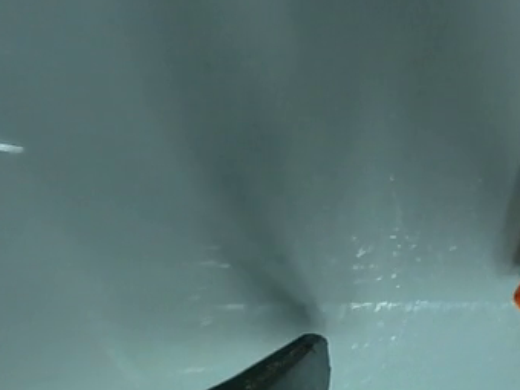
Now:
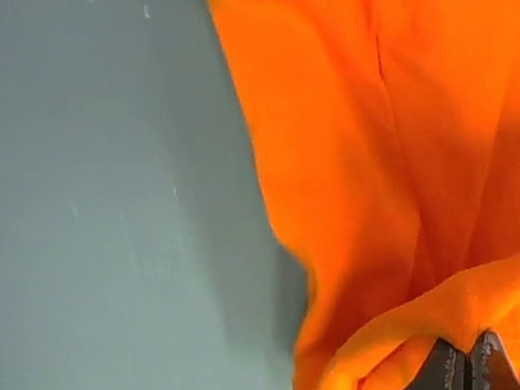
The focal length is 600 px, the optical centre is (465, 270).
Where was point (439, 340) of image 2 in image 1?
on the gripper
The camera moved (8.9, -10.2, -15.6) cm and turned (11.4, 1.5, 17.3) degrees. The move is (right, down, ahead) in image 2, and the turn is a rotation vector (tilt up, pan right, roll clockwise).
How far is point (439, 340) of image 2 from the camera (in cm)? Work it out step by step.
In image 1: it moves with the camera, so can't triangulate
Estimated depth ≈ 13.8 cm
